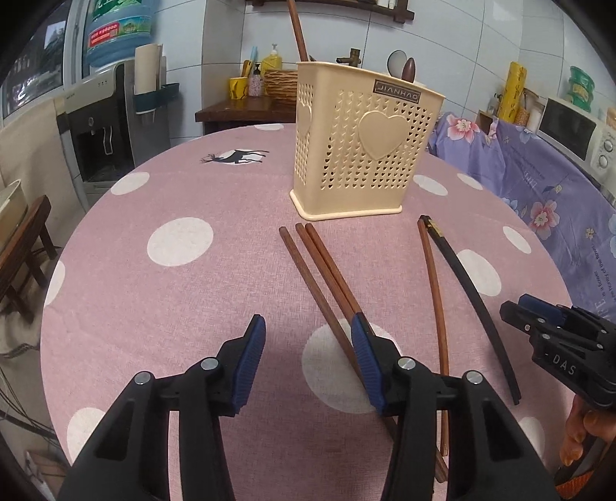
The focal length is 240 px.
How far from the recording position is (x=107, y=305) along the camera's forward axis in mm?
141

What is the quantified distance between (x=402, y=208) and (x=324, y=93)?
0.578 ft

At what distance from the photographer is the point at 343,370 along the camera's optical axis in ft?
0.45

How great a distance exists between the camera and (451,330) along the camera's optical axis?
0.16 meters

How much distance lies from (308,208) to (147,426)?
222mm

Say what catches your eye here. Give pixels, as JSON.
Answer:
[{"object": "water cooler", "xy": [103, 115]}]

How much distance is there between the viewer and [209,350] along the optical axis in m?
0.14

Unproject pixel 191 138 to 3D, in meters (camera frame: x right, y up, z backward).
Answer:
(-0.467, 0.479, -0.765)

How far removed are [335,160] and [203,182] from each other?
184 mm

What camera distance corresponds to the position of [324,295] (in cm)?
17.8

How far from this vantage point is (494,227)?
0.30 m

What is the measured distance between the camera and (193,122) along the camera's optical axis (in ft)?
2.36

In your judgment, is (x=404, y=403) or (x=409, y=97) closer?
(x=404, y=403)

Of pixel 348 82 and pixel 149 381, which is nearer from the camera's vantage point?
pixel 149 381

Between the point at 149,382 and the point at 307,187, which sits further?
the point at 307,187

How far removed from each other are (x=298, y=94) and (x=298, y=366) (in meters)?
0.23

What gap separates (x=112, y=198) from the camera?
0.24 metres

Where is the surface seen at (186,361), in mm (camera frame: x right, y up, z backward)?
(-79, -66, -128)
